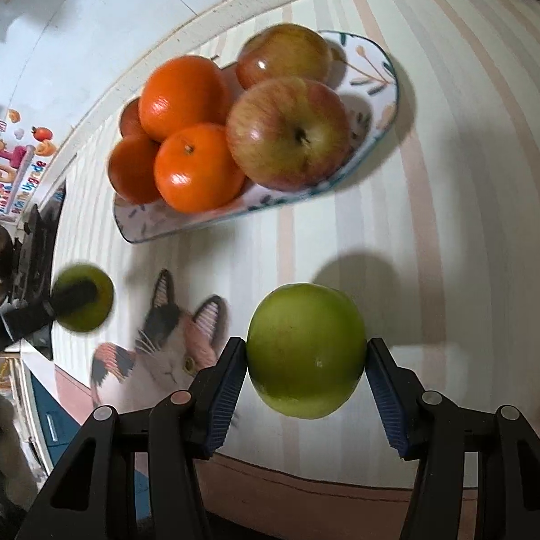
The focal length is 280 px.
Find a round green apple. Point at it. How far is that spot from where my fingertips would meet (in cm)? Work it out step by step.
Where the fingertips would meet: pixel (307, 349), depth ≈ 12.9 cm
Round green apple: pixel (305, 337), depth ≈ 9.9 cm
Forward = object depth - fingertip depth = 9.9 - 12.9 = -3.0 cm
Right of the fingertips ≈ -0.1 cm
Down from the fingertips ≈ -1.3 cm
Total distance = √(forward² + right² + down²) = √((-3.0)² + (-0.1)² + (-1.3)²) = 3.3 cm
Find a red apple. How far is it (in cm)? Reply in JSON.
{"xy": [288, 128], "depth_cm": 11.5}
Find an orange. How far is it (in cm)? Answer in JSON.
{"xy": [198, 177], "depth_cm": 15.0}
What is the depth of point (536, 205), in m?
0.117
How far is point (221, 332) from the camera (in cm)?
19.1
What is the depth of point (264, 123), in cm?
11.3
